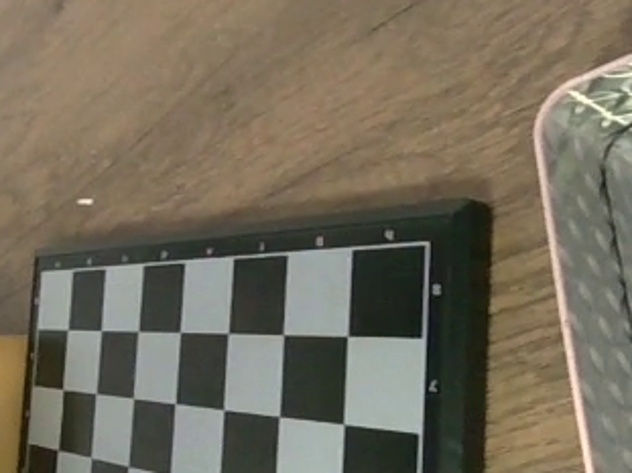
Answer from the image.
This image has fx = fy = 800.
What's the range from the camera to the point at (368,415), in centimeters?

27.6

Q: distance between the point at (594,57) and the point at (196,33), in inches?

8.3

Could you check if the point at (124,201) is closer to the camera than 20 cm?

No.

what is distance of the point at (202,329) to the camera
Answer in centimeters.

33.9

